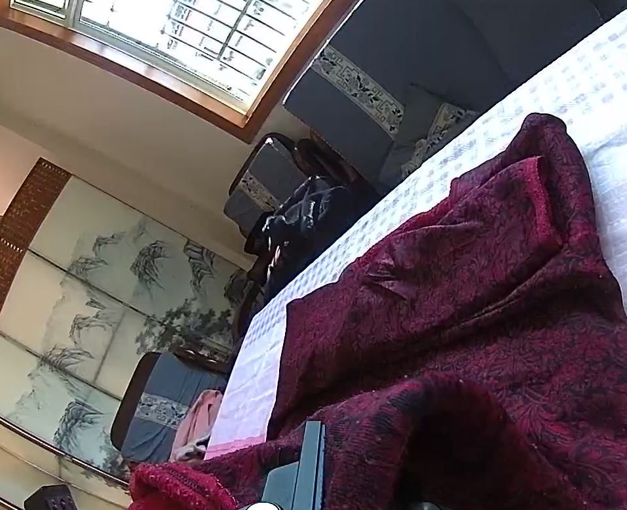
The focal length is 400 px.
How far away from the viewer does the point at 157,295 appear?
6.899 ft

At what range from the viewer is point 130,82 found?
5.569 feet

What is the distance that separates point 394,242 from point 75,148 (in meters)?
2.344

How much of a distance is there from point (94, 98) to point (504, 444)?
228.0cm

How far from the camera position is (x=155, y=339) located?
80.58 inches

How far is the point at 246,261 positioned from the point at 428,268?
6.886ft

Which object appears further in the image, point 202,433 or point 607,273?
point 202,433

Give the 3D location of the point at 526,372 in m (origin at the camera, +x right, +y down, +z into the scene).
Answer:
(0.124, 0.065, 0.204)

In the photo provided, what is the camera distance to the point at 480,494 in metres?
0.093

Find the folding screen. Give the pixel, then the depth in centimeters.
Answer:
[33,305], 178.3 centimeters

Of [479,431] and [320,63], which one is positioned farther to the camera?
[320,63]

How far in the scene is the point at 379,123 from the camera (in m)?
1.356

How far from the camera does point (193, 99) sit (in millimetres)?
1747

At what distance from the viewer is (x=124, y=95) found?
176.4 centimetres

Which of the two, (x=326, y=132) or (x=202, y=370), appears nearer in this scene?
(x=326, y=132)

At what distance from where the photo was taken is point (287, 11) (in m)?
1.533

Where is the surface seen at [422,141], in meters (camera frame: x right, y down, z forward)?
(0.341, -0.373, 1.232)

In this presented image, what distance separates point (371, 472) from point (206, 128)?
196.5 centimetres
